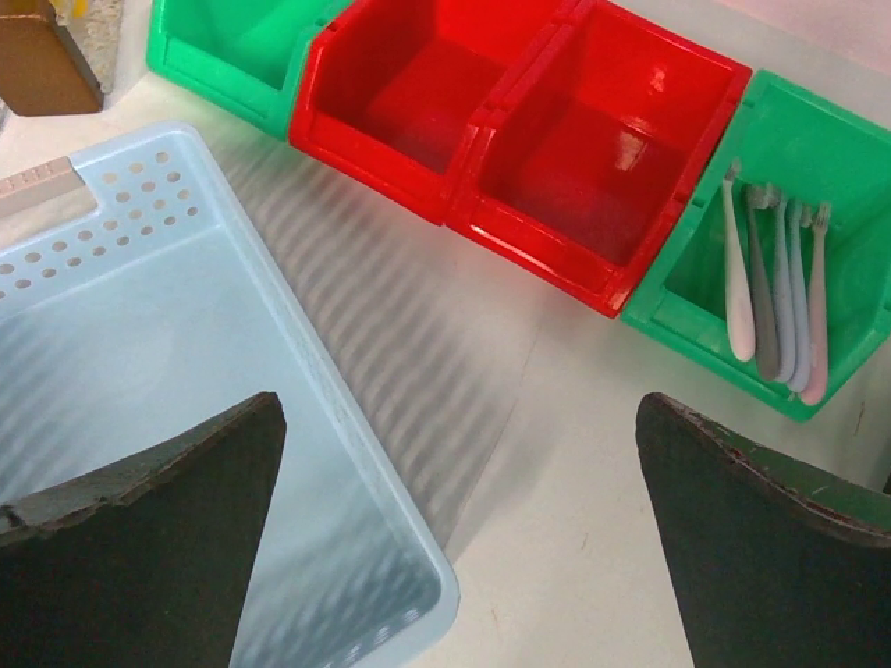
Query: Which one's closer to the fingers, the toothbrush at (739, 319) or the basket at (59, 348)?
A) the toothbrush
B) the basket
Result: A
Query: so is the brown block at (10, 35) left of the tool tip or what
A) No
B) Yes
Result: B
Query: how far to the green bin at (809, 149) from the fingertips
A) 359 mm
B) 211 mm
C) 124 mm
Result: A
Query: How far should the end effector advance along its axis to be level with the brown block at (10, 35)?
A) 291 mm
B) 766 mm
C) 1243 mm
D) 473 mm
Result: A
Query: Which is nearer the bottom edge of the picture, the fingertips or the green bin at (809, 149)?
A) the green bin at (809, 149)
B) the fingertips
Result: B
